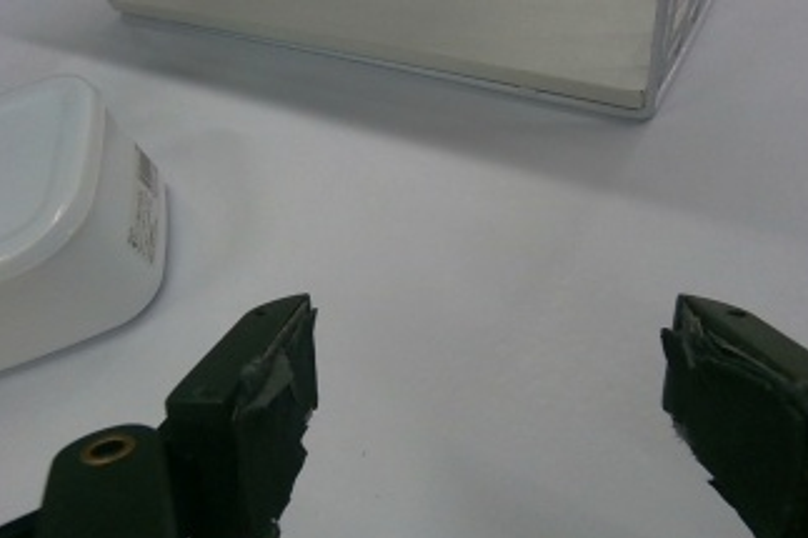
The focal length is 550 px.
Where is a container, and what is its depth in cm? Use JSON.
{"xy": [38, 183], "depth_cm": 20.8}
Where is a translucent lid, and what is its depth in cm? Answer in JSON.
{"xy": [8, 153], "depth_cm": 22.3}
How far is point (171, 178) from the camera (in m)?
0.297
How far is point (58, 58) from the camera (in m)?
0.390
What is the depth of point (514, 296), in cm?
21.6
